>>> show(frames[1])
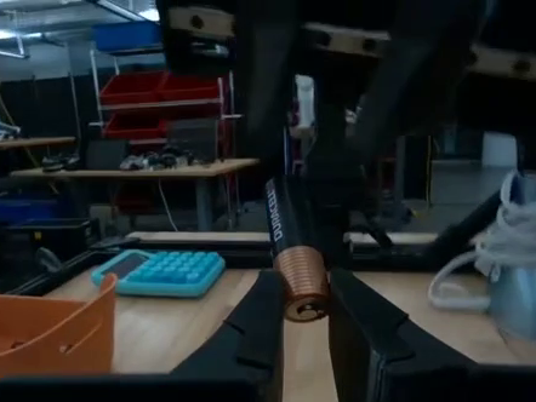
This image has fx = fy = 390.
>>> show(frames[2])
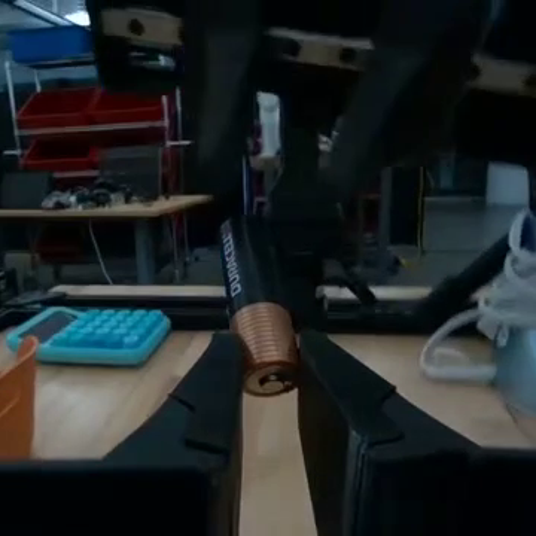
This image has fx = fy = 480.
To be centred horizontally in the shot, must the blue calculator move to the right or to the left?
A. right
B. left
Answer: A
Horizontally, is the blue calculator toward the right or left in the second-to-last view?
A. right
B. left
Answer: B
